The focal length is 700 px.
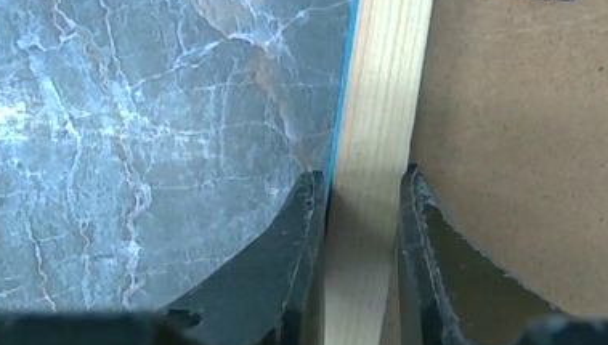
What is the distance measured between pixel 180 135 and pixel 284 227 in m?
0.06

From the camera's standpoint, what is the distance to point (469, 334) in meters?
0.07

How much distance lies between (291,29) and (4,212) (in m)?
0.08

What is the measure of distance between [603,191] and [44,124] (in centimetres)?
12.6

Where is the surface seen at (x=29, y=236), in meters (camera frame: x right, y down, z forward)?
(-0.062, 0.014, 0.167)

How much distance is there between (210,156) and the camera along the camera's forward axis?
161 millimetres

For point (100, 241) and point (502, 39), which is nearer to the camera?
point (502, 39)

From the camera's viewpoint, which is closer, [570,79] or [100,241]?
[570,79]

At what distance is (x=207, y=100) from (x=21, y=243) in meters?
0.05

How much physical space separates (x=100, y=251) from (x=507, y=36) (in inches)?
4.11

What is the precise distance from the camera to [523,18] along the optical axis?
0.14 meters

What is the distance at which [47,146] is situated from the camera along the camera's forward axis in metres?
0.16

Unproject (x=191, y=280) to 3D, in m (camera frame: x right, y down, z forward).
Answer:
(-0.026, 0.025, 0.169)

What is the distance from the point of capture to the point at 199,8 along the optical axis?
0.15 metres

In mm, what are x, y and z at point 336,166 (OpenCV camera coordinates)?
(7, -2, 145)

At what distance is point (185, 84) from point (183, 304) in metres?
0.08

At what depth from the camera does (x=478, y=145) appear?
5.89 inches

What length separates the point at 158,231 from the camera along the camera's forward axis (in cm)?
16.6

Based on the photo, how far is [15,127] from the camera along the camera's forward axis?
161 mm

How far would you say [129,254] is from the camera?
16.8 cm

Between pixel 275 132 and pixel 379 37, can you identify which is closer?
pixel 379 37
